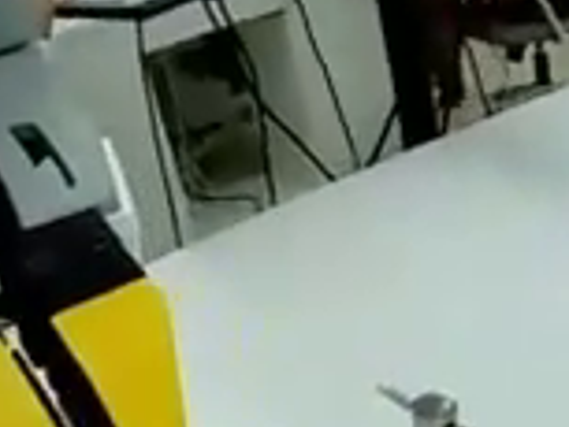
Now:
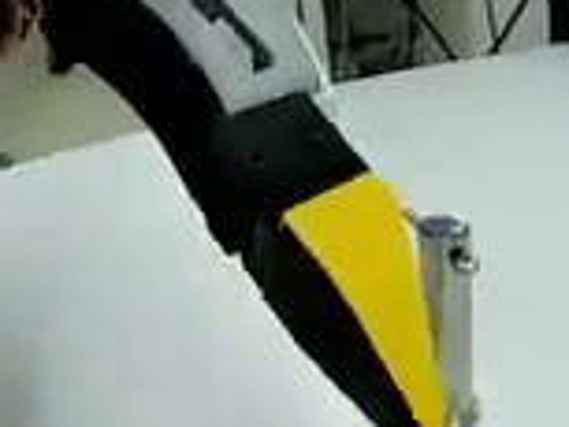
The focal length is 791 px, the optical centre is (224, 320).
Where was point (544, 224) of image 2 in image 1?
[474, 343]
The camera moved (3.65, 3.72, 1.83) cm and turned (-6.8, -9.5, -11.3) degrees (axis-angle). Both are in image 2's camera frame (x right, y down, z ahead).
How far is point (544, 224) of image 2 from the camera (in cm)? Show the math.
Same point in image 1: (474, 343)
Lens distortion: too large to triangulate
Depth by eye ≈ 30.1 cm
